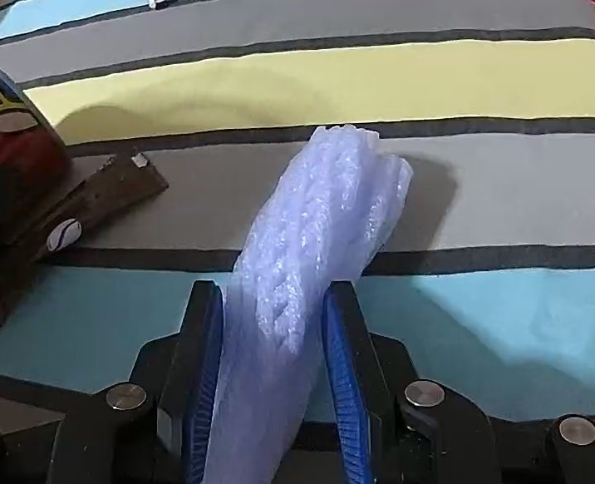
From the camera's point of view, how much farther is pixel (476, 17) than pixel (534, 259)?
5.8 centimeters

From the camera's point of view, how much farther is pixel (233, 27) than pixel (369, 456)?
14.8 centimeters

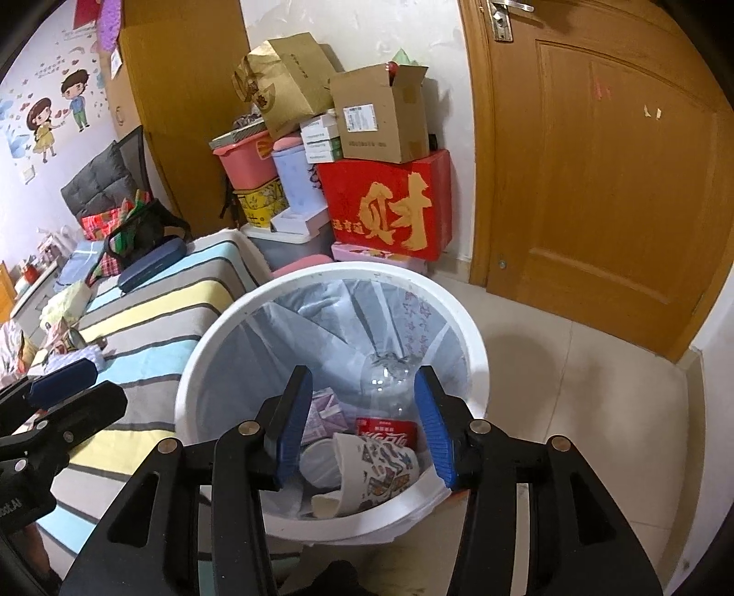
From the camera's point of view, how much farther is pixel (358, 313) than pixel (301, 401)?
19.7 centimeters

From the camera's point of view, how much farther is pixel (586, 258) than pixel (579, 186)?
9.9 centimeters

